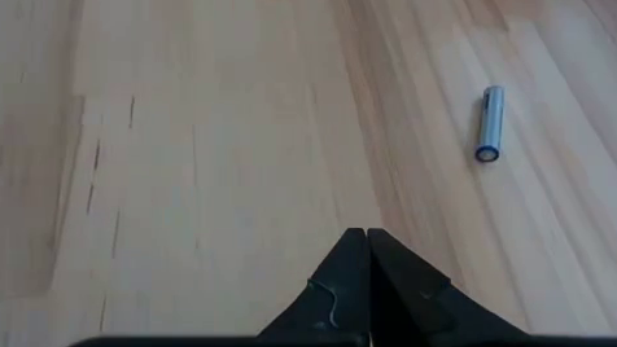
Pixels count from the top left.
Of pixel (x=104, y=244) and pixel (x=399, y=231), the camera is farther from pixel (x=399, y=231).
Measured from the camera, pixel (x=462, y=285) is 15.7cm away.
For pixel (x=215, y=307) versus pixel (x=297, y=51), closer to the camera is pixel (x=215, y=307).
